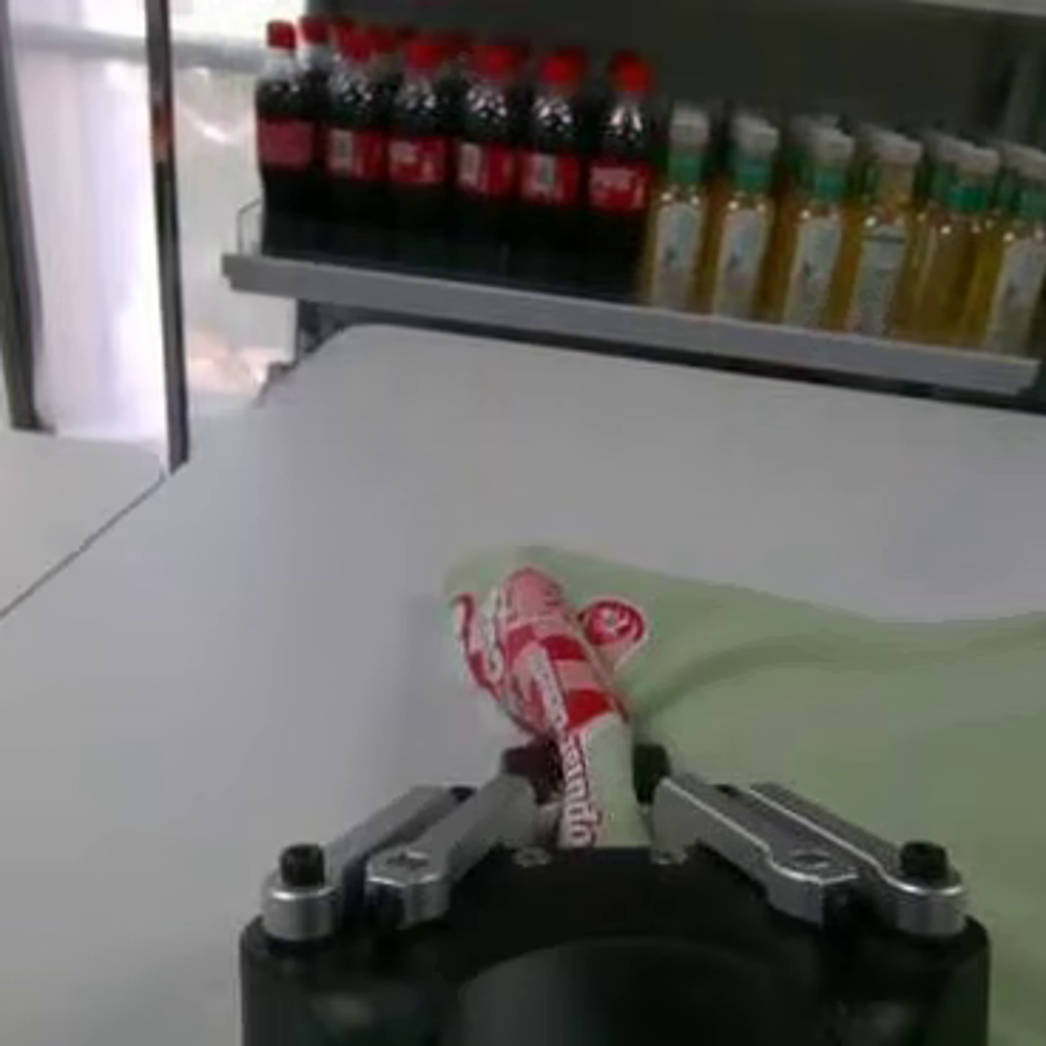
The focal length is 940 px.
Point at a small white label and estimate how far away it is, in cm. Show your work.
Location: (885, 237)
Opposite edges: (864, 333), (888, 225)
Span in the image = √((888 − 864)² + (333 − 225)²) = 111 px
Real span ≈ 11.2 cm
Depth = focal length × real span / span in the image = 940 × 11.2 / 111 = 94.8 cm
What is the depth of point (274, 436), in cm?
40.8
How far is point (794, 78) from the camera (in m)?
1.231
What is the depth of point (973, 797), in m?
0.250
